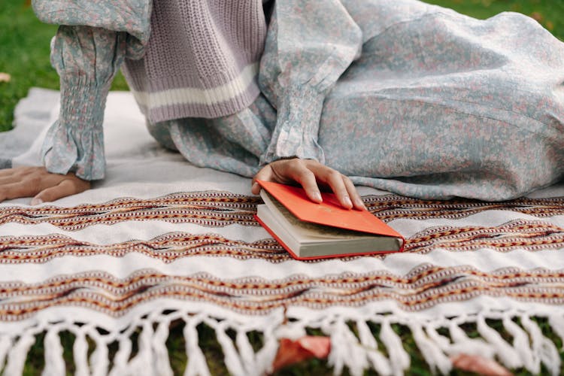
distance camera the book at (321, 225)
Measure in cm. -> 101.5
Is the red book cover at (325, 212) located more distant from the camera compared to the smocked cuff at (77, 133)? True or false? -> false
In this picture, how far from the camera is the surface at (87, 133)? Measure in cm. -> 120.4
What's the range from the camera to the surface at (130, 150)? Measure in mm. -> 1401
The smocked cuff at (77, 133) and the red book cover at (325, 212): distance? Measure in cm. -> 38.2
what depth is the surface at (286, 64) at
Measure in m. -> 1.213
